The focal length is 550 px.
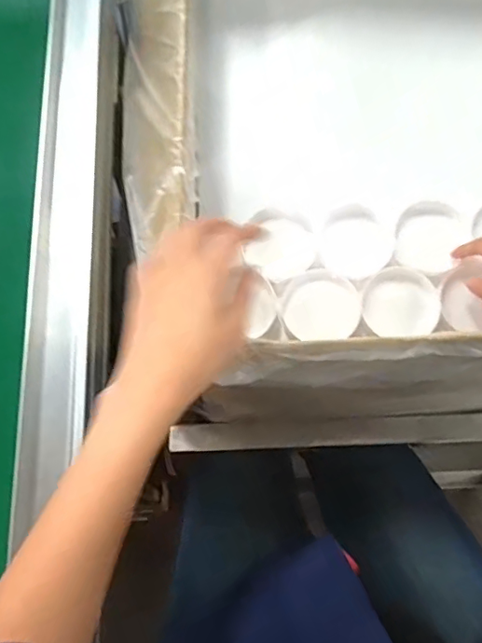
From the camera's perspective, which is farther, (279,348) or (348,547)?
(348,547)

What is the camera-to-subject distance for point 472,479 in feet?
3.402

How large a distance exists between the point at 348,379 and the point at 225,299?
0.534 feet

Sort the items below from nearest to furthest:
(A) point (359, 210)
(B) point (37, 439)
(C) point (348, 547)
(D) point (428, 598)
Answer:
(B) point (37, 439) < (D) point (428, 598) < (C) point (348, 547) < (A) point (359, 210)

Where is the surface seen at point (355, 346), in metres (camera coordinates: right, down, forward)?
(0.093, 0.020, 0.442)

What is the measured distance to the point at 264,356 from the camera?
445 millimetres

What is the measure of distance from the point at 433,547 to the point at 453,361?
0.672 ft

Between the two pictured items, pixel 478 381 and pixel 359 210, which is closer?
pixel 478 381

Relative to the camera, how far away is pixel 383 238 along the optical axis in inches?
22.15

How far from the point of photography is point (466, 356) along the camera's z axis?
0.448 metres

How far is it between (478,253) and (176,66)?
33.1 centimetres

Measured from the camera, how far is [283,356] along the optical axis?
44.5 cm

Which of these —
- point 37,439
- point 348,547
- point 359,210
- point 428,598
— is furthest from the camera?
point 359,210

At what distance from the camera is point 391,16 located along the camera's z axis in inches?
25.92

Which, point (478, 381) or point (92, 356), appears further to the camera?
point (478, 381)

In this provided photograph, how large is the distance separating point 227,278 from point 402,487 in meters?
0.329

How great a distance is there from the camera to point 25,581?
0.292m

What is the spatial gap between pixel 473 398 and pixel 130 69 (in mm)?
530

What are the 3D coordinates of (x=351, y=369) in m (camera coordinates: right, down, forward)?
(0.095, 0.041, 0.471)

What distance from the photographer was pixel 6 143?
0.744 metres

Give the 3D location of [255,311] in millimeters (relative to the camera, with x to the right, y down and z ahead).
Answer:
(15, -10, 547)

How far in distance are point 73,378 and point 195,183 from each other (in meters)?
0.246

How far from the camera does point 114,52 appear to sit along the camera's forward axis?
2.167ft
